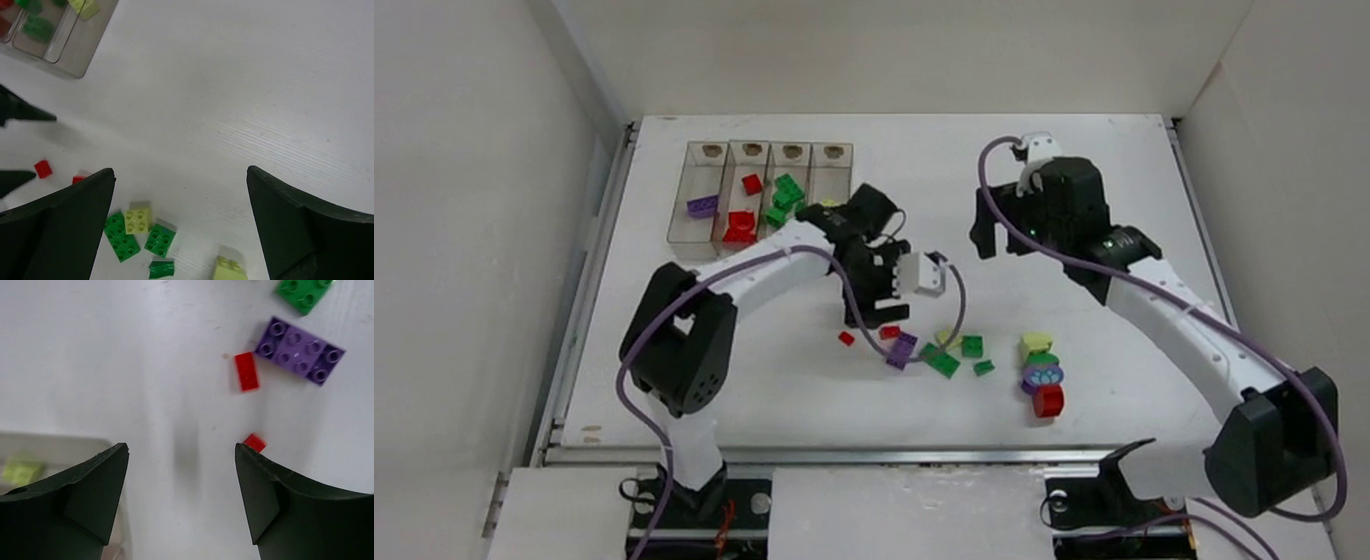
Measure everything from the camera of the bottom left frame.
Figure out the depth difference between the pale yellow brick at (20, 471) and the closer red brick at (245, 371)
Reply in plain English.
6.4 centimetres farther.
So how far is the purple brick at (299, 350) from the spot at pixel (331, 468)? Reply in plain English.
I'd say 12.8 centimetres.
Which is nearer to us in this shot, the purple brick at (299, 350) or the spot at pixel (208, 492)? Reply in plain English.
The nearer one is the purple brick at (299, 350).
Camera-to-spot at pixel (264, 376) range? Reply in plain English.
About 20.5 centimetres.
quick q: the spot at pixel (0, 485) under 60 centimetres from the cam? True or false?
true
